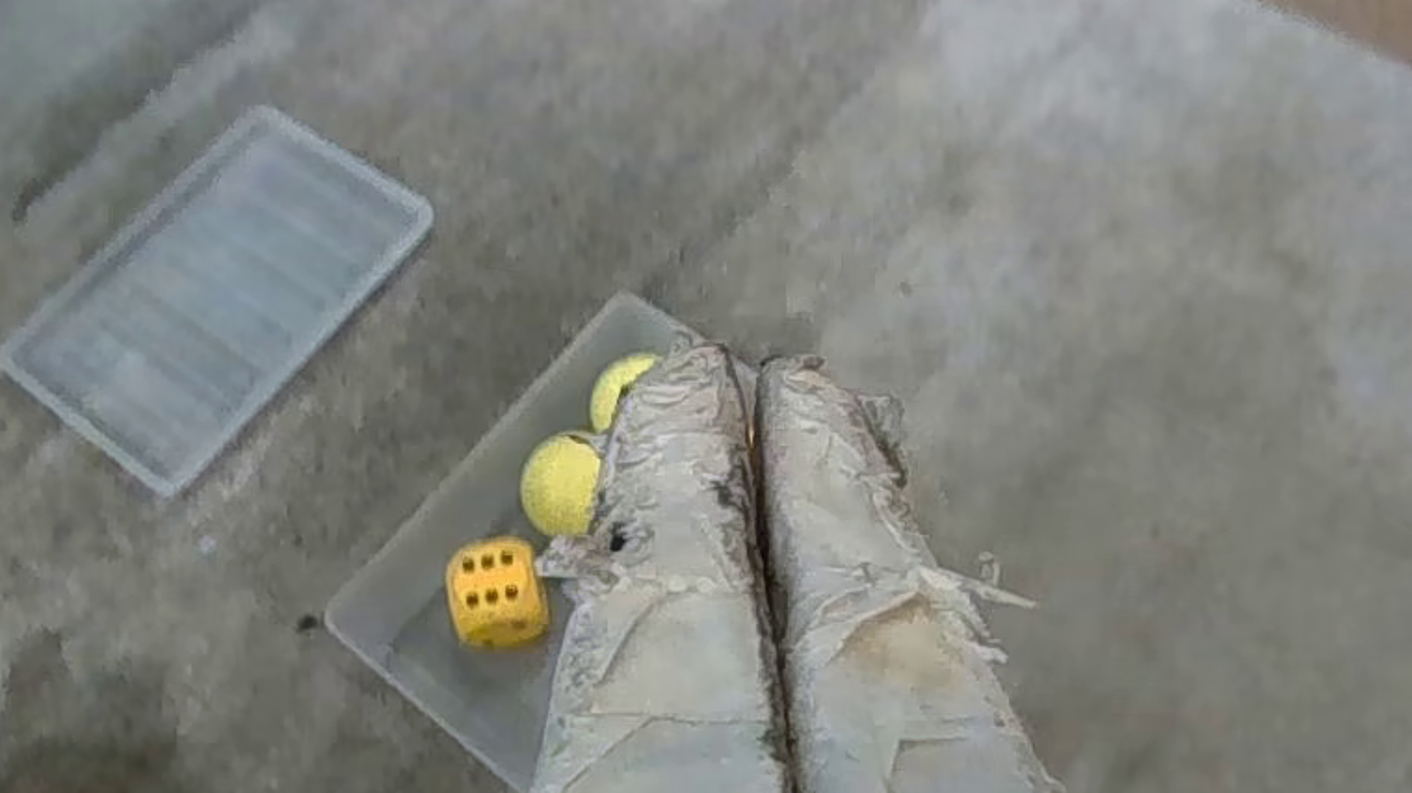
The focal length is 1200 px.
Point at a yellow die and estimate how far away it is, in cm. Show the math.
Location: (493, 578)
Opposite edges: (485, 541), (506, 647)
Apparent span = √((506 - 485)² + (647 - 541)²) = 108 px
Real span ≈ 6.2 cm
Distance from the camera = focal length · real span / apparent span = 1200 · 6.2 / 108 = 68.9 cm
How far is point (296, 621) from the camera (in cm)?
73.7
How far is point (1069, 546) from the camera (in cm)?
72.2
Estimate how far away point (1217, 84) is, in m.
0.864
